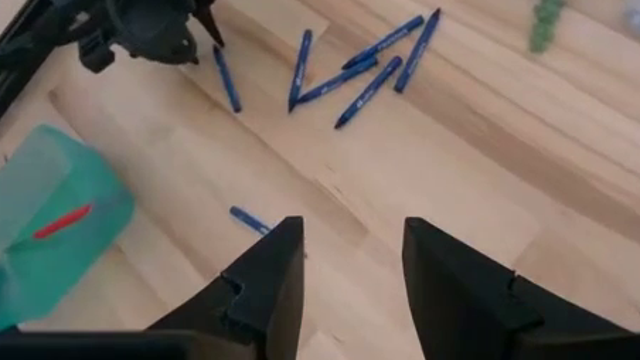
Gripper needs to line up with the blue crayon seen at x=421, y=46. Right or left?
right

How should the blue pen seen at x=395, y=61 be displaced, using the camera's left/right, up/down and forward/back directions, so that it sits where the blue crayon seen at x=421, y=46 is? Report lengths in millimetres.
right by 23, up by 14, back by 3

